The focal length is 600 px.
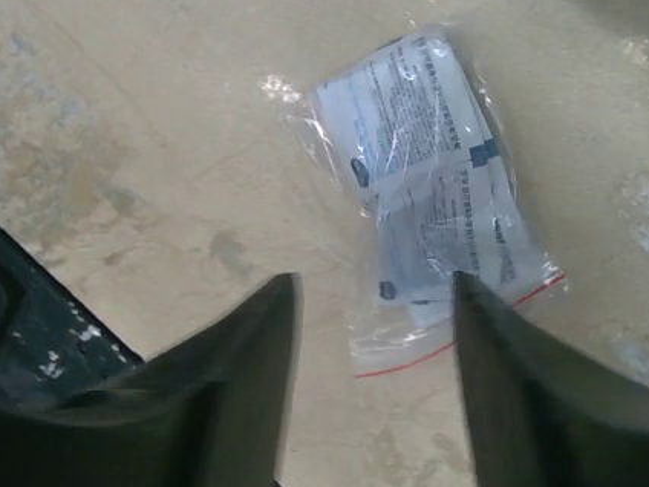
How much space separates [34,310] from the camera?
29.7cm

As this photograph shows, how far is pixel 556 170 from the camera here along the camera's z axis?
7.76 inches

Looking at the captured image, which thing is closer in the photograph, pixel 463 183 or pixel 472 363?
pixel 472 363

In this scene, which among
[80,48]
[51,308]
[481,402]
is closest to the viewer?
[481,402]

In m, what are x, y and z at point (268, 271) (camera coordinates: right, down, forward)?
(-0.022, 0.011, 0.248)

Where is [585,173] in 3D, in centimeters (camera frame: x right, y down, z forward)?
(8.7, -2.3, 19.4)

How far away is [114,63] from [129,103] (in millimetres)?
18

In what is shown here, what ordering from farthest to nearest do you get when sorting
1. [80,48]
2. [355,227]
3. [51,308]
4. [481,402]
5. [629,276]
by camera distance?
[51,308] → [80,48] → [355,227] → [629,276] → [481,402]

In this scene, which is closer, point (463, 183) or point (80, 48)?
point (463, 183)

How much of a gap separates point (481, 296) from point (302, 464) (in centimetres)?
15.9

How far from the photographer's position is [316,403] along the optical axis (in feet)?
0.82

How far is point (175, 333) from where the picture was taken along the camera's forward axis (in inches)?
10.71

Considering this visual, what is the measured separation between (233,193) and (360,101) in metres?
0.07

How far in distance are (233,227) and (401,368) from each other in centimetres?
8.8

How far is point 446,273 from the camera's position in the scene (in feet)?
0.67

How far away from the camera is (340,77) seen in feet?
0.69

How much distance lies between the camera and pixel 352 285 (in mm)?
234

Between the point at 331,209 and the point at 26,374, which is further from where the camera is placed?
the point at 26,374

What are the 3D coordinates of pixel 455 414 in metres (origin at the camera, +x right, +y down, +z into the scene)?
(0.050, 0.065, 0.228)

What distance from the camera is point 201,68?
243mm

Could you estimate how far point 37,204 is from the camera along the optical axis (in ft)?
0.95

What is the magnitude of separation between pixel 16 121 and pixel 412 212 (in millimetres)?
195

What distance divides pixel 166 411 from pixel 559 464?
0.05m
